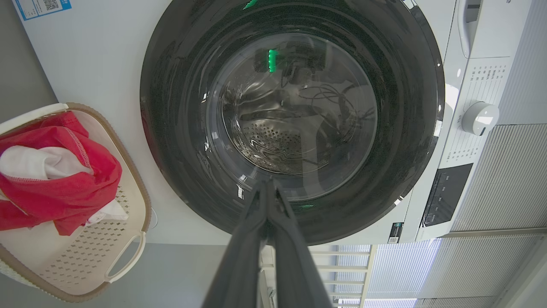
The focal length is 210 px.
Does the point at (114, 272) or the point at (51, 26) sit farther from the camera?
the point at (114, 272)
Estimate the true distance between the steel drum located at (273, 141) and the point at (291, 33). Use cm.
roughly 18.4 centimeters
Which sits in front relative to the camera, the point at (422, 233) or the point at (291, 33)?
the point at (291, 33)
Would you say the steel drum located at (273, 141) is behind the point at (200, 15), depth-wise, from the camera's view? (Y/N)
Y
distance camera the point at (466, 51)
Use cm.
roughly 28.8 centimeters
